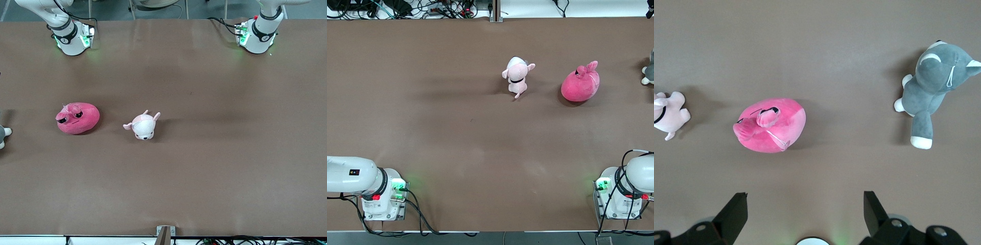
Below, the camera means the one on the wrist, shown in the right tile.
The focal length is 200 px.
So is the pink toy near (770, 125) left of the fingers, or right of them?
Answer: Left, no doubt.
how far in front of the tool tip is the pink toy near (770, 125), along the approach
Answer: 0.283 m.
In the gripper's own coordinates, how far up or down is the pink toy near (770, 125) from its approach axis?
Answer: A correction of 0.022 m up.
